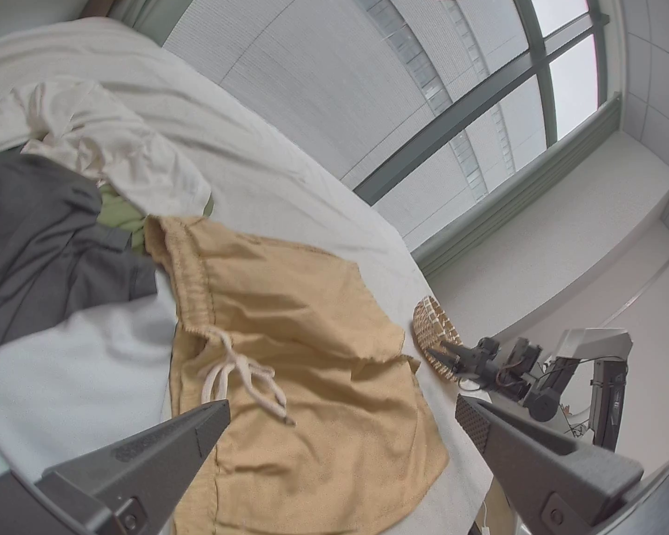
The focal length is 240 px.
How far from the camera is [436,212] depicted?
1.76 m

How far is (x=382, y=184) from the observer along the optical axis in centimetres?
144.6

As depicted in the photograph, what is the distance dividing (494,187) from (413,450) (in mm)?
2065

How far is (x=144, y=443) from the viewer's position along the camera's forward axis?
4.2 cm

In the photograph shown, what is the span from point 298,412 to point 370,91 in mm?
1388

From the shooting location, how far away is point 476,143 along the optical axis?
138.9cm

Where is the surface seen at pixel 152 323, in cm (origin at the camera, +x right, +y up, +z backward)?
(-14.1, -4.1, -15.6)

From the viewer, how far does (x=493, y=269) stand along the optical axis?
1.84 metres

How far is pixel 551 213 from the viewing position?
1.62 m

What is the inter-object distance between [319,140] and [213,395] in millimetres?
1314

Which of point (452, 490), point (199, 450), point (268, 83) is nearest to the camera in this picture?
point (199, 450)

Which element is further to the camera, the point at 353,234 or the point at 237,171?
the point at 353,234

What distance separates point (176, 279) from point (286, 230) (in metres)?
0.29

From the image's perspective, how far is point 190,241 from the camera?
21.5 cm

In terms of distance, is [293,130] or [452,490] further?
[293,130]

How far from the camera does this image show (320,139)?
3.991 feet

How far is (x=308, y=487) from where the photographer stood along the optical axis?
17.5 centimetres

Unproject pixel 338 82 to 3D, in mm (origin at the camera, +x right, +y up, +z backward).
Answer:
(20, 906, -1018)

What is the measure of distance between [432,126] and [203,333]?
1615mm

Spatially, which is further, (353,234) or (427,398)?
(353,234)

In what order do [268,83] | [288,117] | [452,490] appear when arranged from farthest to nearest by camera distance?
[288,117], [268,83], [452,490]

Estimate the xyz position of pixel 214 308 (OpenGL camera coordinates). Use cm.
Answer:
(-10.3, -3.5, -19.2)

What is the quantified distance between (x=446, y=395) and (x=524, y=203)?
6.574 feet
